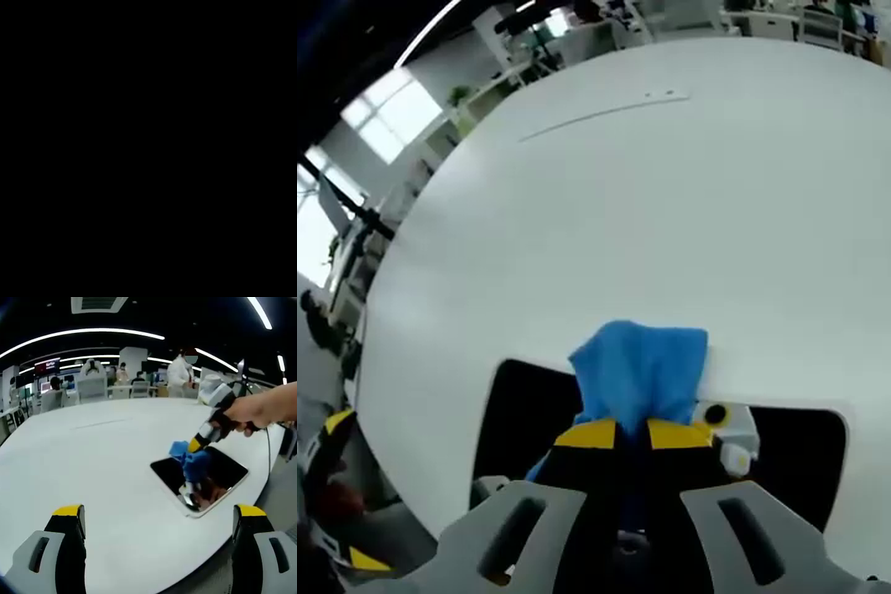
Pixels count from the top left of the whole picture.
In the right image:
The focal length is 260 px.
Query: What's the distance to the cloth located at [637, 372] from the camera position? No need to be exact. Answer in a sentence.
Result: From where the picture was taken, the cloth located at [637, 372] is about 11cm away.
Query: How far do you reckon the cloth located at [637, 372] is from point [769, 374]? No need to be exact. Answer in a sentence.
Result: The cloth located at [637, 372] and point [769, 374] are 7cm apart.
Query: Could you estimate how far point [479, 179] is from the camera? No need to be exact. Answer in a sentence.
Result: Seen from the camera, point [479, 179] lies at a depth of 39cm.
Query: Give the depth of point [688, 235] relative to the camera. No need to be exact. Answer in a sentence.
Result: The distance from the camera to point [688, 235] is 17cm.
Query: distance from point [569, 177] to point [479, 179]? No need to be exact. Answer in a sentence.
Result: The distance from point [569, 177] to point [479, 179] is 23cm.
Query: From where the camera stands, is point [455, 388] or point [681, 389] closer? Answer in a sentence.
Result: Looking at point [455, 388] and point [681, 389], the camera sits closer to point [681, 389].
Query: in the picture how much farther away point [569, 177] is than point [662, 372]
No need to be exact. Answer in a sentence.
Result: The extra depth of point [569, 177] over point [662, 372] is 15cm.
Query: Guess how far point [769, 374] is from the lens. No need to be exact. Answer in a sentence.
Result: From the lens, point [769, 374] is about 11cm away.
